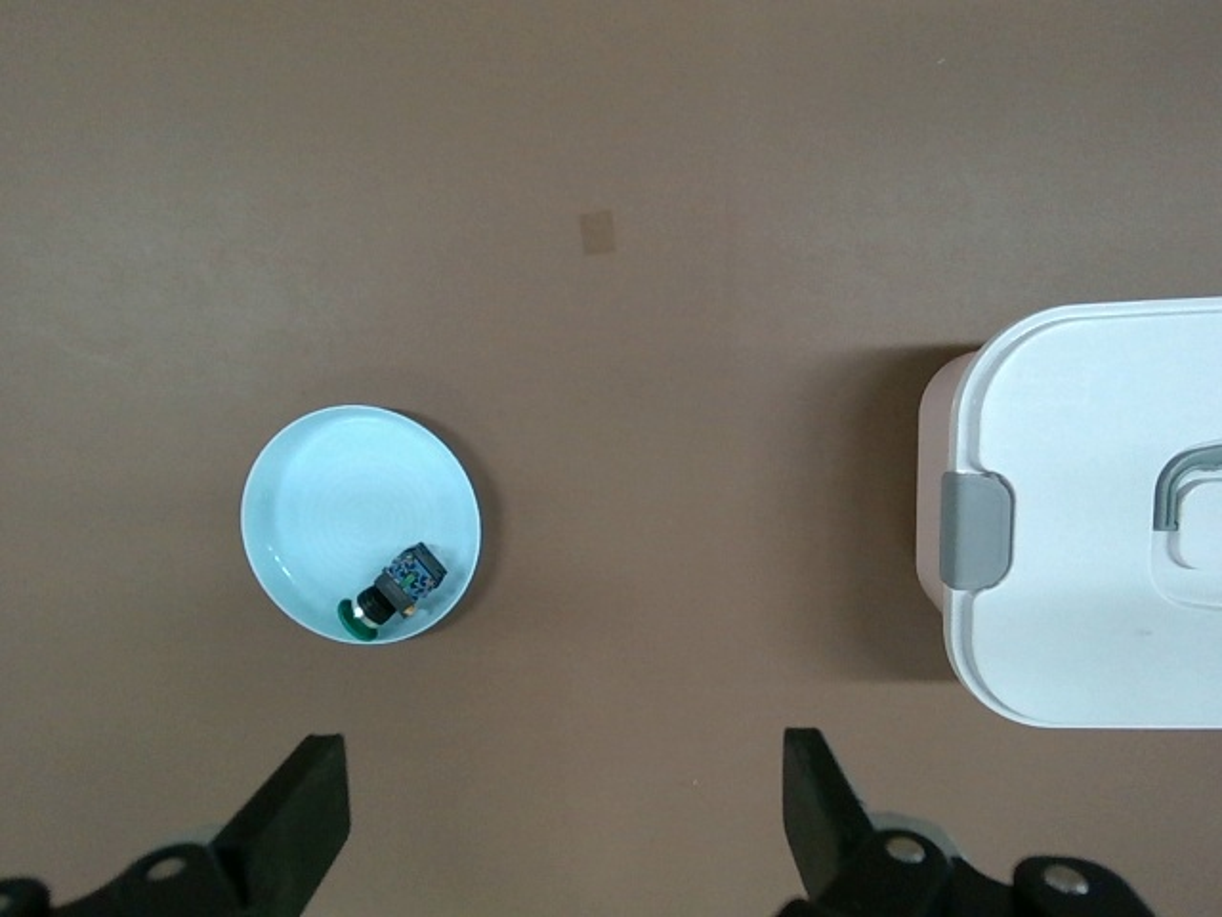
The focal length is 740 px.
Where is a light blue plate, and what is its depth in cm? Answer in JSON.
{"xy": [354, 486], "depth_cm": 56.9}
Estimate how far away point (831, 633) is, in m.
0.57
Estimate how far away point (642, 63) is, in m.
0.52
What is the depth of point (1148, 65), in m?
0.50
